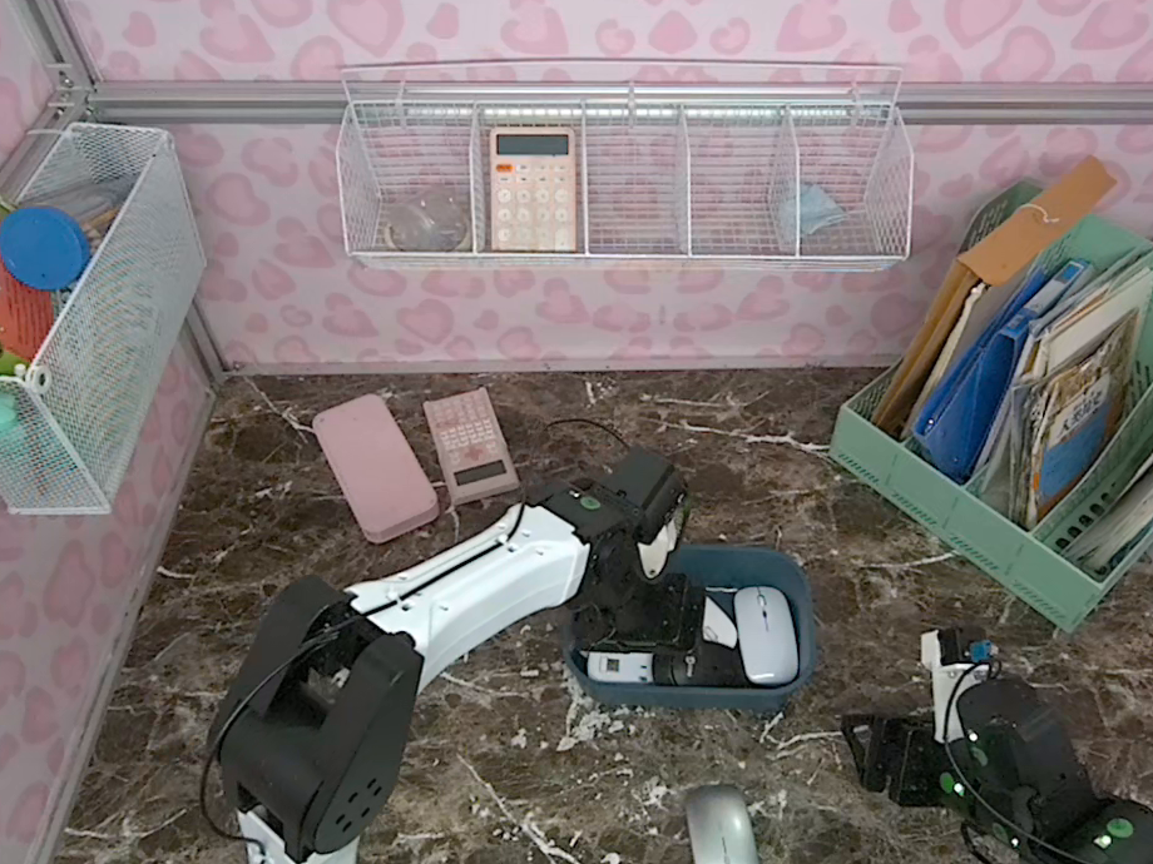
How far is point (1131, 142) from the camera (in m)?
1.03
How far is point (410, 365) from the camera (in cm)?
126.9
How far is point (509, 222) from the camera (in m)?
0.96
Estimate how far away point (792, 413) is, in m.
1.18
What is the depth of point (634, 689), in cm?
91.0
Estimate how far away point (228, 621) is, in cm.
100.0
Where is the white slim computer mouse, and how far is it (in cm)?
(768, 645), 95.2 cm
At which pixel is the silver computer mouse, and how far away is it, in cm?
(721, 832), 86.6 cm
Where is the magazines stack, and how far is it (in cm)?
(1075, 376), 91.4 cm
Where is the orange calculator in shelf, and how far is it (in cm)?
(533, 172), 95.1 cm
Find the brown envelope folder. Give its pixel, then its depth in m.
(1000, 253), 0.857 m
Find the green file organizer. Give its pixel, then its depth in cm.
(1053, 435), 94.4 cm
